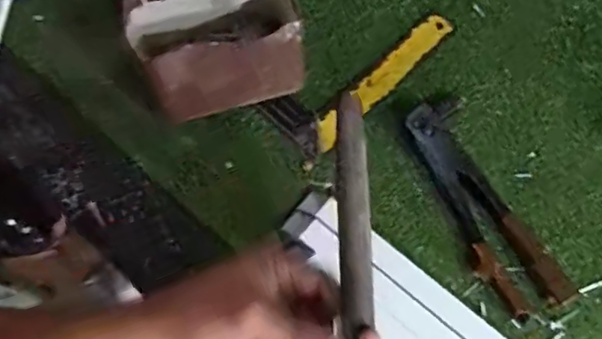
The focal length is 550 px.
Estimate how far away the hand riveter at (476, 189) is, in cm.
58.6
